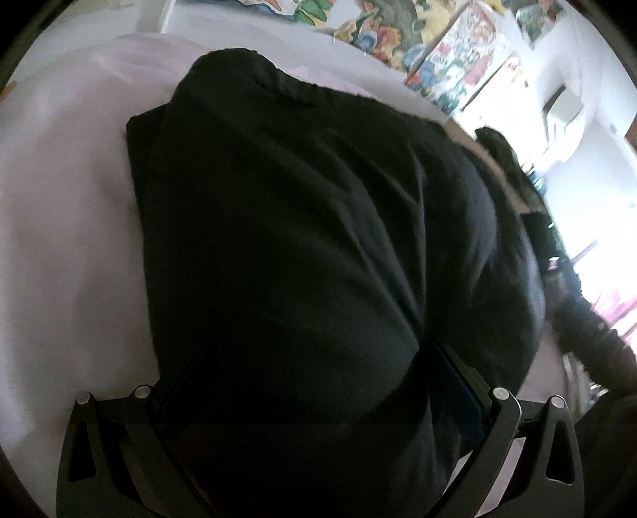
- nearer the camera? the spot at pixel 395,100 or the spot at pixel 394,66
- The spot at pixel 394,66.
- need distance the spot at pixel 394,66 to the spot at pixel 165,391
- 648 mm.
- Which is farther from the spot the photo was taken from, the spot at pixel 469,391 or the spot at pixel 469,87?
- The spot at pixel 469,87.
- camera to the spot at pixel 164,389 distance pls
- 63 mm.
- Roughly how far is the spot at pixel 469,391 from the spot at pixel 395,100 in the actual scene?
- 657 mm.
